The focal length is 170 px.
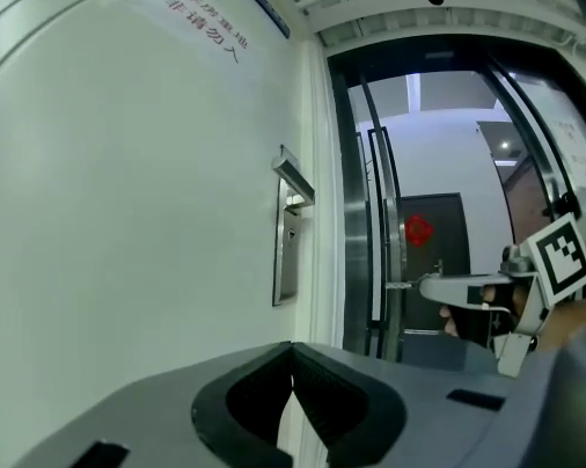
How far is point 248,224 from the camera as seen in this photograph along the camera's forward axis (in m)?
0.285

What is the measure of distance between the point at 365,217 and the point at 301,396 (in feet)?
2.177

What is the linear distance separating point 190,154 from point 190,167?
1.8 cm

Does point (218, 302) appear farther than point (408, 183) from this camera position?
No

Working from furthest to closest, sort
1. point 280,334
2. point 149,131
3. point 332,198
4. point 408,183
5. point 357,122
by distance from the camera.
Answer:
point 408,183 → point 357,122 → point 332,198 → point 280,334 → point 149,131

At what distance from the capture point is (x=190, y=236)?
0.623 feet

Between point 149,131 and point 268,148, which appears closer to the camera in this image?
point 149,131

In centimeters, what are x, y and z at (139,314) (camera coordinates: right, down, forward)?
(-14.4, 7.2, 12.0)

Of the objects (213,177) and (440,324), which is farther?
(440,324)

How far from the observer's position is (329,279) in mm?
423

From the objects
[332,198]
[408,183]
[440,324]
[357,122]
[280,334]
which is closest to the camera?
[280,334]

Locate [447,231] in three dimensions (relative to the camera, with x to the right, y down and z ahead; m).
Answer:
(2.708, -0.114, 2.501)

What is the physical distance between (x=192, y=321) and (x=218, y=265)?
0.259ft

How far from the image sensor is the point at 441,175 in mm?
2604

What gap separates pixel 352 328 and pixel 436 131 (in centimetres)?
421.3

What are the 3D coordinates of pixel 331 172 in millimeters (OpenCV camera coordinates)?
(116, -187, 510)

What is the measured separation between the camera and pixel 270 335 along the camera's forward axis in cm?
27.8

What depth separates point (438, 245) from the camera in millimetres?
2554

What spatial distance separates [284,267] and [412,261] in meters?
3.242

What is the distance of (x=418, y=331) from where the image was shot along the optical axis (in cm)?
239.3

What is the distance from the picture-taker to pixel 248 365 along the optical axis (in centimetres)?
6.9

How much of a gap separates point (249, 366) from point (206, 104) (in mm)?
319

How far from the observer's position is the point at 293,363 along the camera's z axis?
3.47 inches
